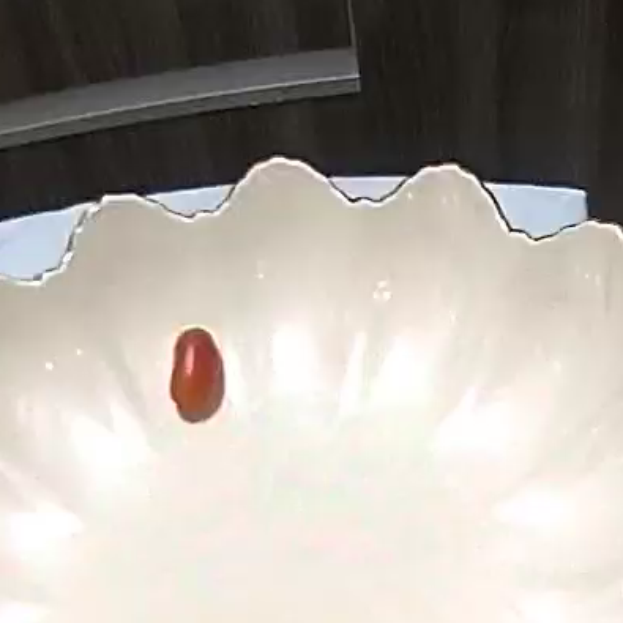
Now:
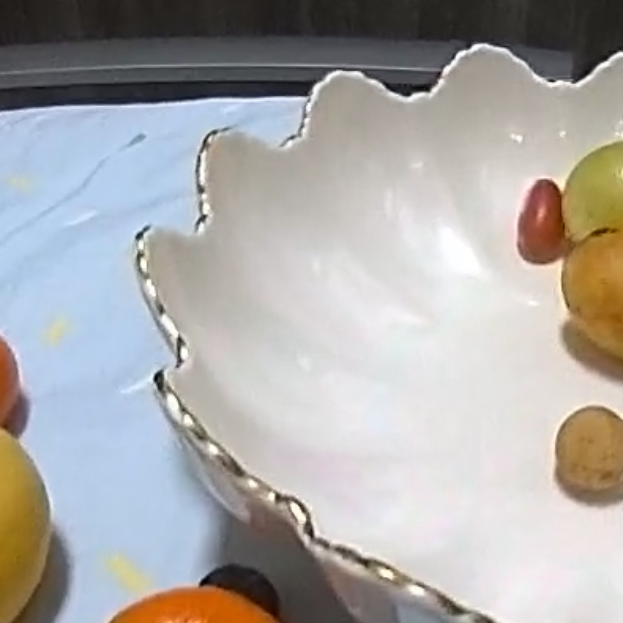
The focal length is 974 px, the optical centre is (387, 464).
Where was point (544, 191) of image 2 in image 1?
[192, 342]
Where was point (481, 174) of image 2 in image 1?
[128, 338]
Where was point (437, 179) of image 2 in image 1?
[87, 352]
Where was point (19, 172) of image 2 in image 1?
out of view
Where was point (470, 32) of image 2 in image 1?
[241, 46]
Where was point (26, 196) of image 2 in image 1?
out of view
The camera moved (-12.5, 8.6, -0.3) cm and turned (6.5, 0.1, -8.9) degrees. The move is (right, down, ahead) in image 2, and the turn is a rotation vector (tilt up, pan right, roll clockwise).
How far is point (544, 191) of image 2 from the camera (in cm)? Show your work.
Match in image 1: (192, 342)
Lens distortion: too large to triangulate
Estimated depth ≈ 34.7 cm
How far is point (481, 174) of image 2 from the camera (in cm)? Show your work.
Match in image 1: (128, 338)
Lens distortion: too large to triangulate
Estimated depth ≈ 35.3 cm
